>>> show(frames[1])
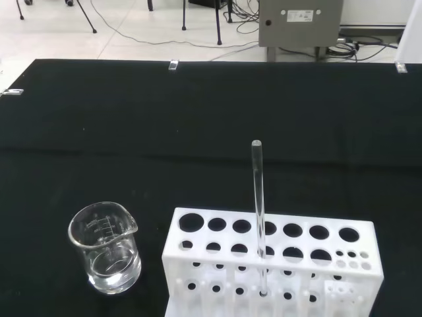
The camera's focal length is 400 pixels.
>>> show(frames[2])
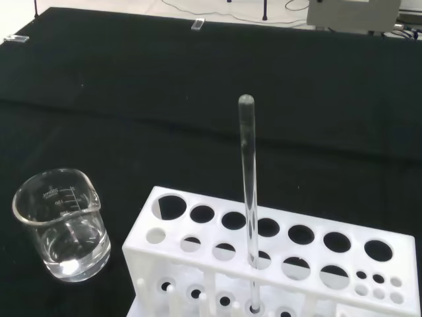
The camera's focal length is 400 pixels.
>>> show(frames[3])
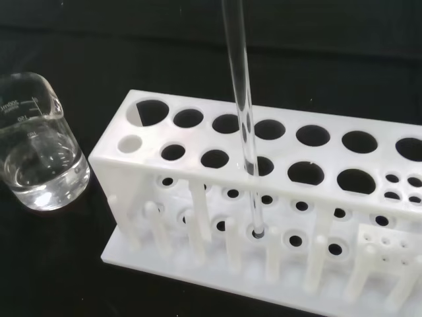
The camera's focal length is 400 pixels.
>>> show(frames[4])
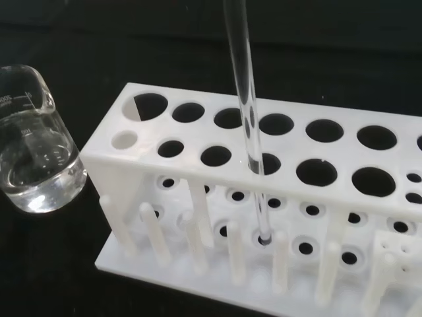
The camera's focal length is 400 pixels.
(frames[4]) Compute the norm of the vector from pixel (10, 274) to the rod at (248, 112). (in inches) Approx. 8.7 in
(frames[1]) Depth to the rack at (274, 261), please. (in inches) Approx. 16.5 in
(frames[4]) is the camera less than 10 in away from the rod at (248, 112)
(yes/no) Yes
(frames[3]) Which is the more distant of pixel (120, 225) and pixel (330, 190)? Pixel (120, 225)
